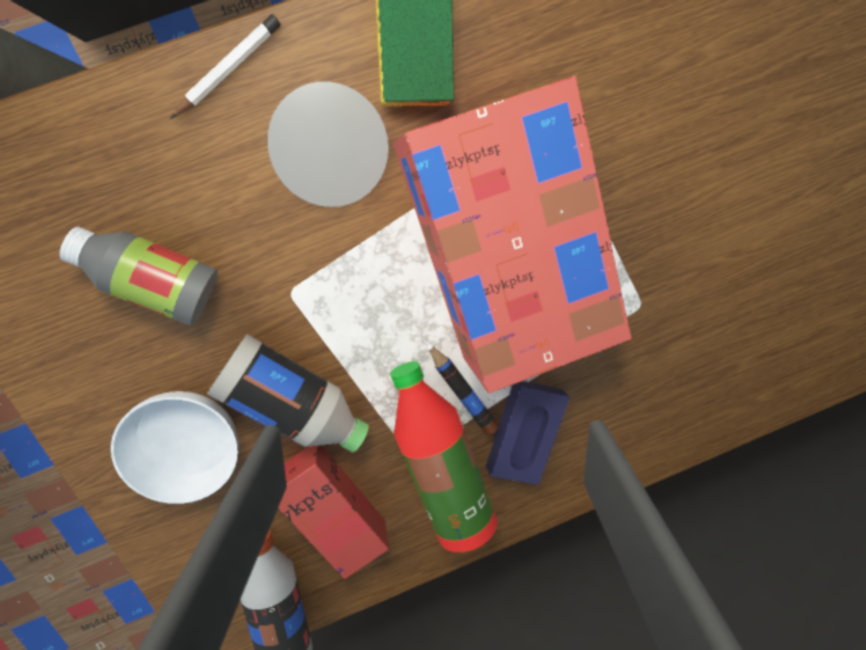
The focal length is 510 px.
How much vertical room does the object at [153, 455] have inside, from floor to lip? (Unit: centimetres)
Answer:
3 cm
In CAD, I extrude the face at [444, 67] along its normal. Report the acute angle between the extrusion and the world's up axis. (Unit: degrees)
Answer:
0°
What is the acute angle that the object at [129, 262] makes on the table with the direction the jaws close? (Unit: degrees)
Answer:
27°
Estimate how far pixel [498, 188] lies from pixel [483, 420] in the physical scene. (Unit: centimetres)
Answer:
25 cm
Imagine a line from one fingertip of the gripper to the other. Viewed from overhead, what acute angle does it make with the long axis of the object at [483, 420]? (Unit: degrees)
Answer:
56°
